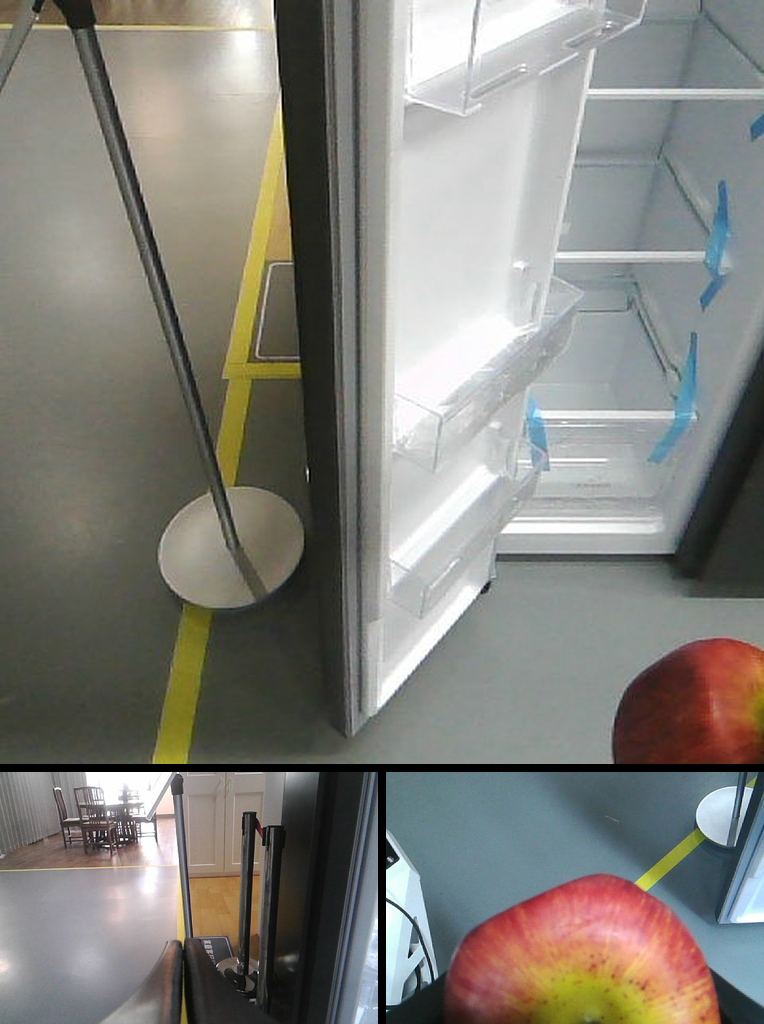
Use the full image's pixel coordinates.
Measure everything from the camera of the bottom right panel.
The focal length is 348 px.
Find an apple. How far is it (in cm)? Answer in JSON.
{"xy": [584, 969], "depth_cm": 8.2}
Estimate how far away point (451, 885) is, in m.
1.408
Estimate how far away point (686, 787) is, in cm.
144.0
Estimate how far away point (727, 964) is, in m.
1.056
